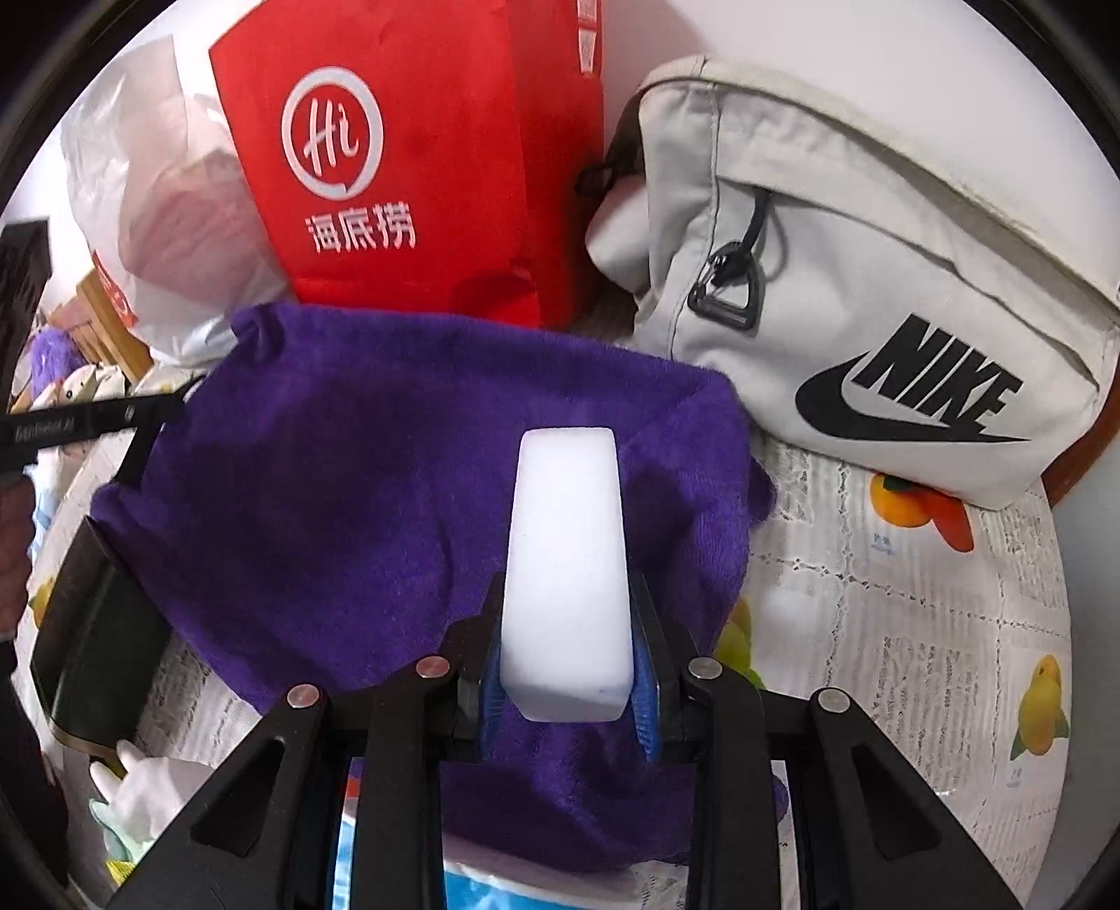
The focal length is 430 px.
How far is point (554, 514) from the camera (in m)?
0.10
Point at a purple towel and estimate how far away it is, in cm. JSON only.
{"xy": [320, 513], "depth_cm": 19.2}
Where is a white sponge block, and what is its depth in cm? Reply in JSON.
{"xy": [565, 614], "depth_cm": 8.8}
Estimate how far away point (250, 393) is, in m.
0.24
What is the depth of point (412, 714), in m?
0.06
